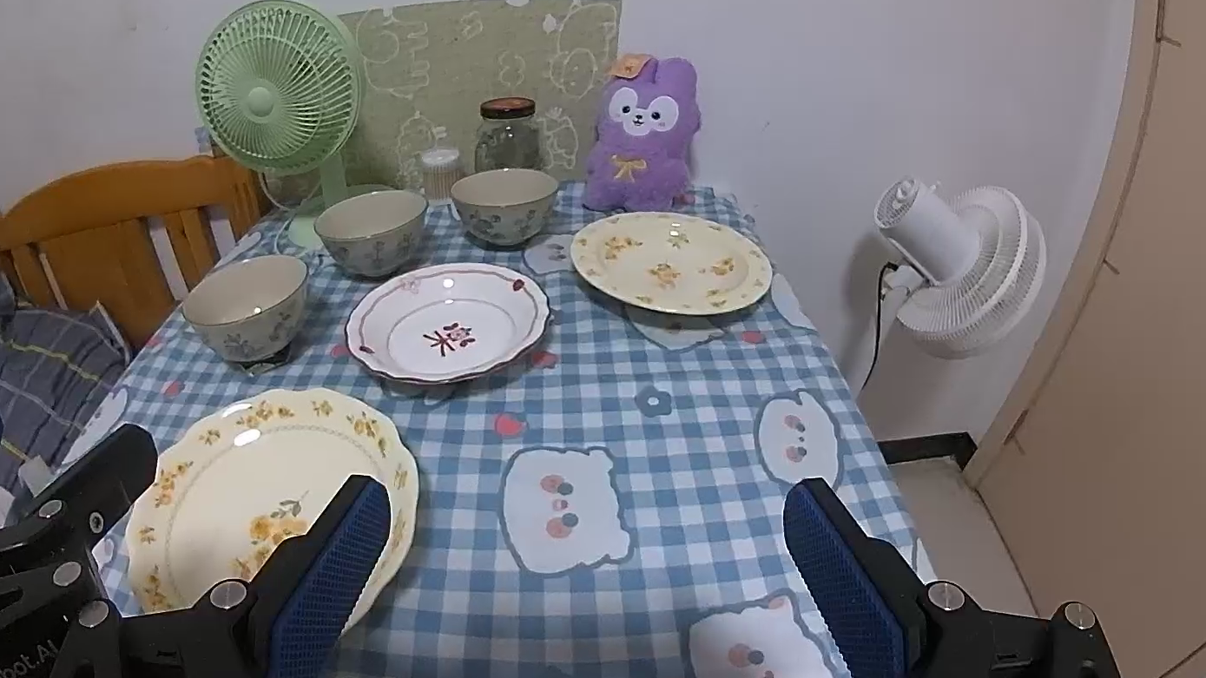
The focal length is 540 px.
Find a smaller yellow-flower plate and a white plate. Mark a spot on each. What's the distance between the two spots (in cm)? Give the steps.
Smaller yellow-flower plate: pixel (655, 260), depth ≈ 57.7 cm
White plate: pixel (451, 322), depth ≈ 47.9 cm
Offset in the image plane ≈ 21.0 cm
Depth offset = 57.7 − 47.9 = 9.8 cm
Straight-line distance = √(offset in the image plane² + depth offset²) = √(21.0² + 9.8²) = 23.2 cm
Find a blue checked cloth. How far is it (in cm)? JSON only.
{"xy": [668, 671], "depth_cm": 24.1}
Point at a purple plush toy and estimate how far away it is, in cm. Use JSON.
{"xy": [649, 118], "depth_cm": 62.7}
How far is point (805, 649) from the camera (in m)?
0.24
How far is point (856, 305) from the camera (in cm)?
92.7
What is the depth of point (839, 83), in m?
0.68
